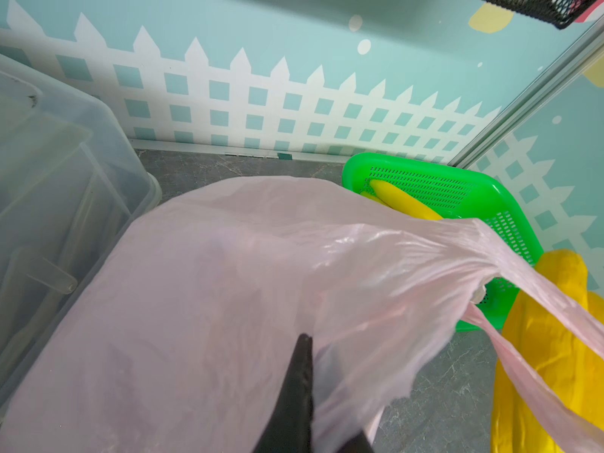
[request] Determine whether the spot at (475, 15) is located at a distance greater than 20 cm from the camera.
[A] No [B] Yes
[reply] [B]
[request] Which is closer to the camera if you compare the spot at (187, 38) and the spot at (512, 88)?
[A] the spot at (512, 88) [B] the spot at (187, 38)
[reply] [B]
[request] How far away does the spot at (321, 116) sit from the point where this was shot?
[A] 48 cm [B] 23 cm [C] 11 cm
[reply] [A]
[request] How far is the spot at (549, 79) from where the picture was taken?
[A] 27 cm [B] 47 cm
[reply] [B]
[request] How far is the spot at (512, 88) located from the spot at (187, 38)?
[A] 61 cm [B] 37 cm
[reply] [A]
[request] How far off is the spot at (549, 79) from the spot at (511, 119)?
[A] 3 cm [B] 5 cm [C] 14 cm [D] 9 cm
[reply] [D]
